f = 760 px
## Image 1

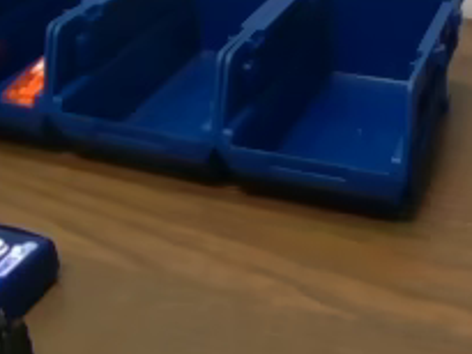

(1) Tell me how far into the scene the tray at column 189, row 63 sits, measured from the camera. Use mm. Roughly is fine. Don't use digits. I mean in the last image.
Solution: five hundred thirty-one millimetres
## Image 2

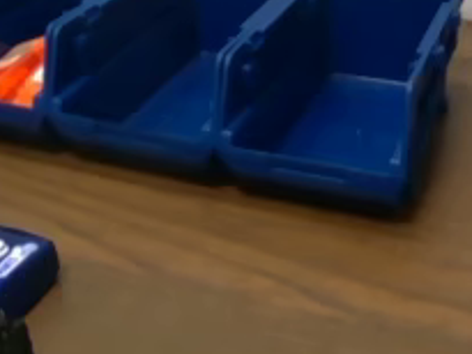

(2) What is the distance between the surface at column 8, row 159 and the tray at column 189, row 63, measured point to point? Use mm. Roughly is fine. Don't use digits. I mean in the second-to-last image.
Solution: one hundred thirty-six millimetres
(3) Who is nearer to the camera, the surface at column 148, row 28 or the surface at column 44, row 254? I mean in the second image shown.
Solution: the surface at column 44, row 254
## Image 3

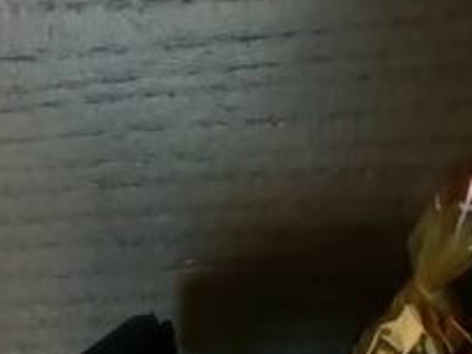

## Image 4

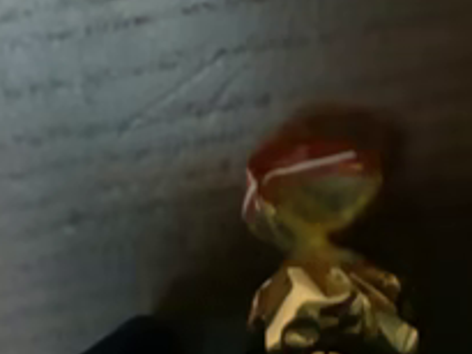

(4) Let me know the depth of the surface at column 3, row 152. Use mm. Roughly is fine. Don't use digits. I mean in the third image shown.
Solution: one hundred eight millimetres
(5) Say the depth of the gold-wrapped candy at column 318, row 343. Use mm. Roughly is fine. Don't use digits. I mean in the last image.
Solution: eighty-three millimetres
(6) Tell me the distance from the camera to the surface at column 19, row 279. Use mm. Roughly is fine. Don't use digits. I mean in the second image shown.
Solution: three hundred forty-seven millimetres
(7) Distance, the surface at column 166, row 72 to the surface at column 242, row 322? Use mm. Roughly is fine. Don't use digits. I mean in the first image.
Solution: two hundred twenty-two millimetres
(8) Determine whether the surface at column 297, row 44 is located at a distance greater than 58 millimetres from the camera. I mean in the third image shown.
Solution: yes
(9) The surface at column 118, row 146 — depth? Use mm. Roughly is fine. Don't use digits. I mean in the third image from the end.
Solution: four hundred twenty-four millimetres
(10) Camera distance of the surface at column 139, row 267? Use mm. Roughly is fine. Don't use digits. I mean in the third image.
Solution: one hundred nine millimetres
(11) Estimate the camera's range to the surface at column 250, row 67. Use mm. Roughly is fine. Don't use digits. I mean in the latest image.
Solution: ninety-four millimetres
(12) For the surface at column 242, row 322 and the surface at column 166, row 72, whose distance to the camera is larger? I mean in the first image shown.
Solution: the surface at column 166, row 72
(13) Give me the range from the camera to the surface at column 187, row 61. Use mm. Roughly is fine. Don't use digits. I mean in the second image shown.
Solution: five hundred thirty-two millimetres
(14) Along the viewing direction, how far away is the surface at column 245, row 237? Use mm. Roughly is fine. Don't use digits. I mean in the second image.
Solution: three hundred eighty-nine millimetres
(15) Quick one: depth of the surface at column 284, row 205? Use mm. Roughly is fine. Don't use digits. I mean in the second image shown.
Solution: four hundred eight millimetres
